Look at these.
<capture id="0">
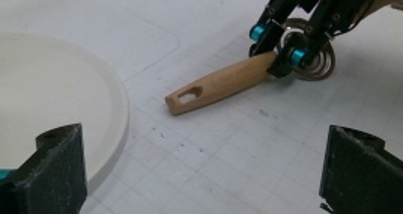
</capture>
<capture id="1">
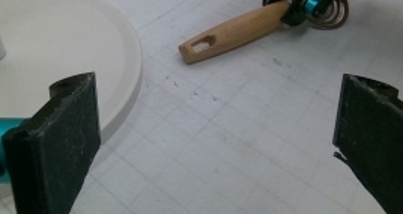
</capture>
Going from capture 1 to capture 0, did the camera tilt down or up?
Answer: Up.
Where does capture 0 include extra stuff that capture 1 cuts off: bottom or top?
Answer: Top.
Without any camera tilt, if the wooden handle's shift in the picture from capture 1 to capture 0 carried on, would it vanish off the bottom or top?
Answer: Bottom.
